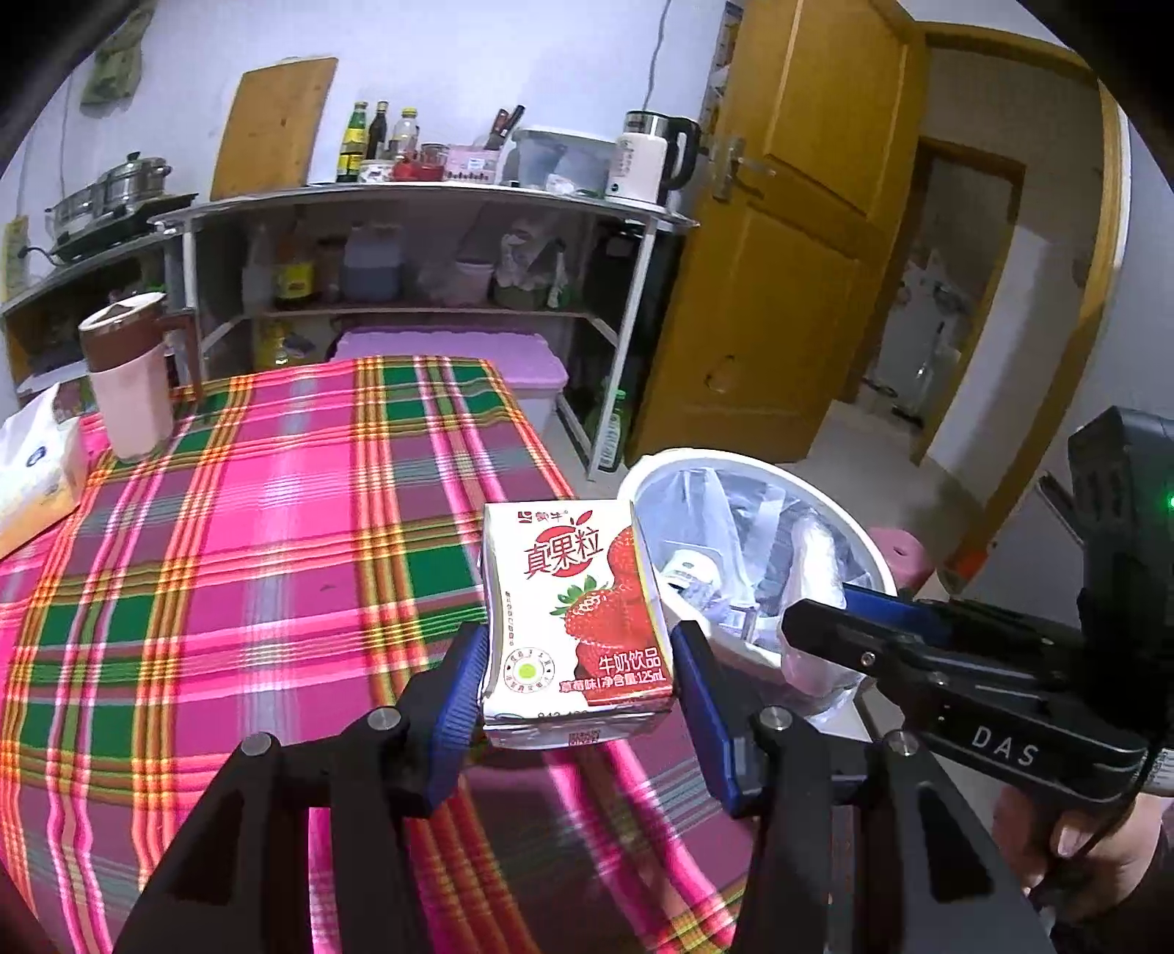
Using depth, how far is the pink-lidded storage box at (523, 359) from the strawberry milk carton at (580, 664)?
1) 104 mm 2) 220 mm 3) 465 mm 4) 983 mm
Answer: 4
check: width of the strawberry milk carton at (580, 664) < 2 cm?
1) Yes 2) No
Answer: 2
